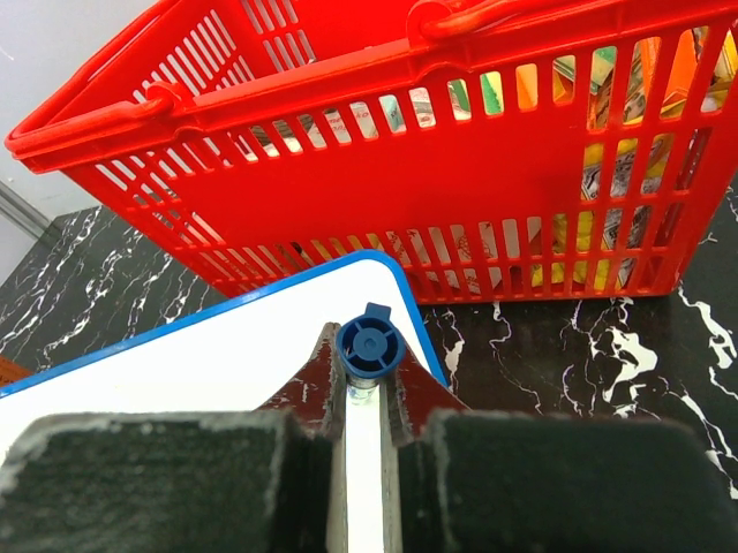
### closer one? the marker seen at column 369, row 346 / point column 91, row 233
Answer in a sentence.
That's the marker seen at column 369, row 346.

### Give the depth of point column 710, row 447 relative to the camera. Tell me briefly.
Somewhere near 0.262 meters.

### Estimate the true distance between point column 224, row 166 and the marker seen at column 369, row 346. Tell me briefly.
Around 0.215 meters.

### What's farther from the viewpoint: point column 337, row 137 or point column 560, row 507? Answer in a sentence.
Point column 337, row 137 is deeper.

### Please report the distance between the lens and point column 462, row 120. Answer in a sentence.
I'd estimate 0.225 meters.

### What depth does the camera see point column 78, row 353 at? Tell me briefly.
Looks like 0.527 meters.

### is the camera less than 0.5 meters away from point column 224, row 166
Yes.

